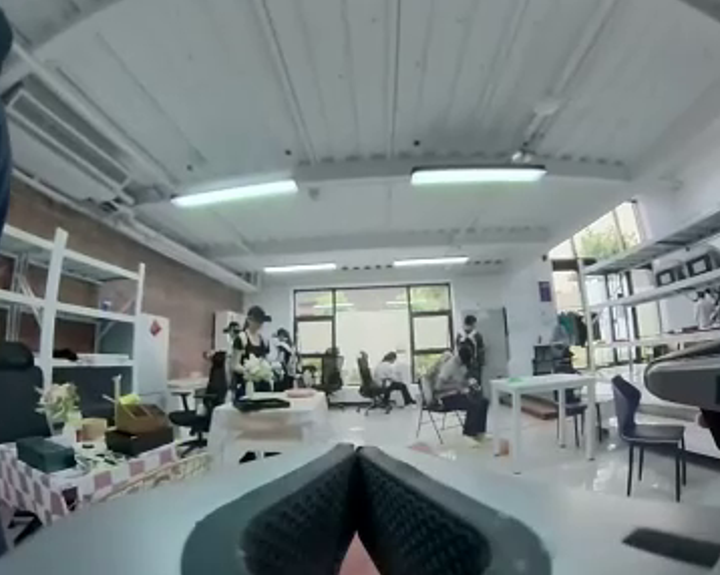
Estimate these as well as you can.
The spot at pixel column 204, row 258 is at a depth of 402.1cm.
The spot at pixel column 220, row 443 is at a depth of 152.9cm.
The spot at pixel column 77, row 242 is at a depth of 226.7cm.
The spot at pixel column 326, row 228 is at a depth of 420.7cm.
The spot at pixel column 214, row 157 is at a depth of 246.4cm.
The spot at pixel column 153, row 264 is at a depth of 342.3cm.
